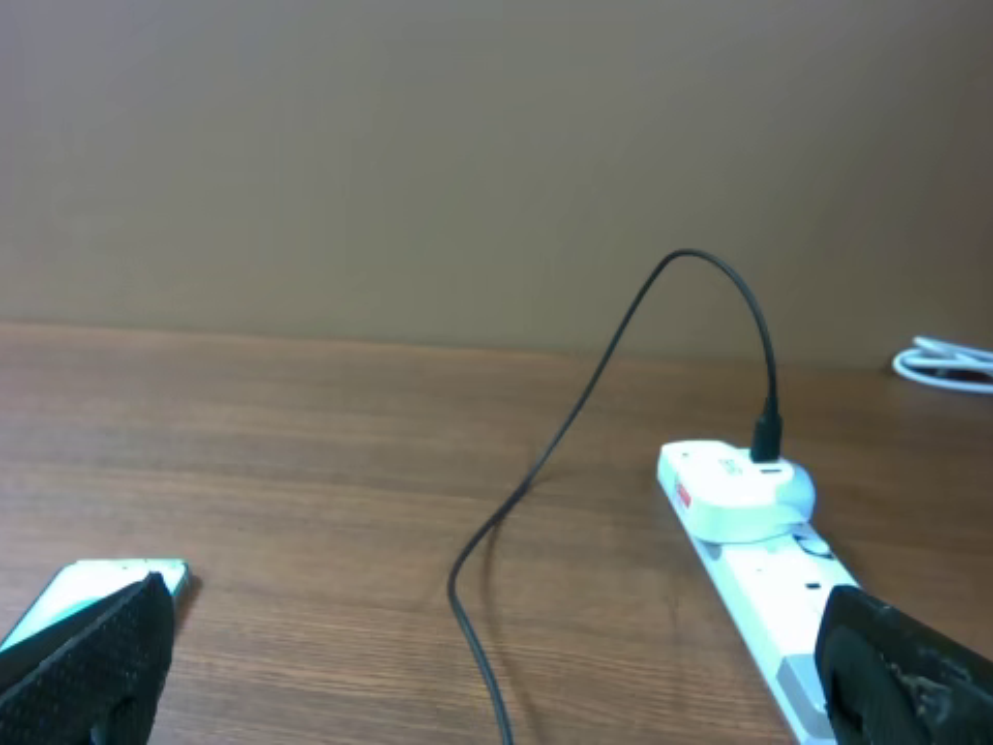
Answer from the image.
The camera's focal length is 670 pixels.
<question>How far must I push the gripper forward so the fingertips line up with the phone at 92,578? A rough figure will do.</question>
<answer>19 centimetres.</answer>
<question>I need to center on the phone at 92,578. Shift left or right?</question>
<answer>Left.</answer>
